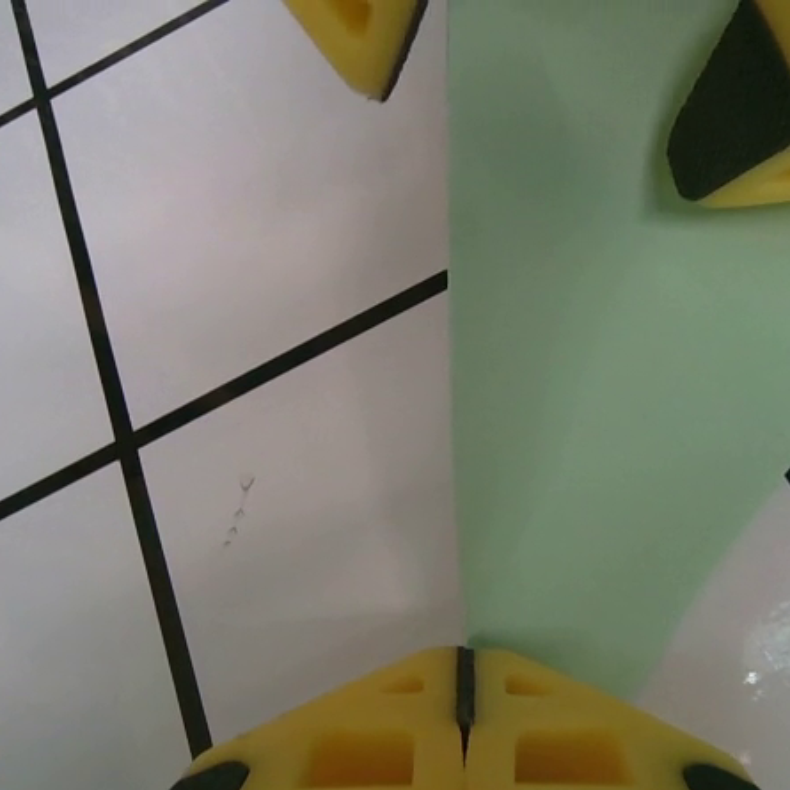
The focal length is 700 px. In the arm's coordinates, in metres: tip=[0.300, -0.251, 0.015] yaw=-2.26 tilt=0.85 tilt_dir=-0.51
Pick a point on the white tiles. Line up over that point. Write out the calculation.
White tiles: at (247, 267)
Going straight down, the gripper lands at: (479, 686)
Offset right in the picture ≈ -0.045 m
Offset up in the picture ≈ 0.078 m
Picture right, in the arm's axes = (cos(yaw), sin(yaw)) = (cos(-2.26), sin(-2.26)) = (-0.636, -0.772)
Picture up, in the arm's axes = (-sin(yaw), cos(yaw)) = (0.772, -0.636)
Move = offset right * picture right + offset up * picture up = -0.045 * (-0.636, -0.772) + 0.078 * (0.772, -0.636) = (0.089, -0.015) m
Target = tip + move = (0.300, -0.251) + (0.089, -0.015) = (0.389, -0.266) m
Distance to move = sqrt(0.089^2 + (-0.015)^2) = 0.090 m
Lined up to begin with (within 0.02 m)? 0.090 >= 0.02, so no
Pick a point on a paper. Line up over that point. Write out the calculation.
Paper: at (620, 391)
Going straight down, the gripper lands at: (479, 686)
Offset right in the picture ≈ 0.023 m
Offset up in the picture ≈ 0.044 m
Picture right, in the arm's axes = (cos(yaw), sin(yaw)) = (cos(-2.26), sin(-2.26)) = (-0.636, -0.772)
Picture up, in the arm's axes = (-sin(yaw), cos(yaw)) = (0.772, -0.636)
Move = offset right * picture right + offset up * picture up = 0.023 * (-0.636, -0.772) + 0.044 * (0.772, -0.636) = (0.019, -0.046) m
Target = tip + move = (0.300, -0.251) + (0.019, -0.046) = (0.319, -0.297) m
Distance to move = sqrt(0.019^2 + (-0.046)^2) = 0.050 m
Lined up to begin with (within 0.02 m)? 0.050 >= 0.02, so no
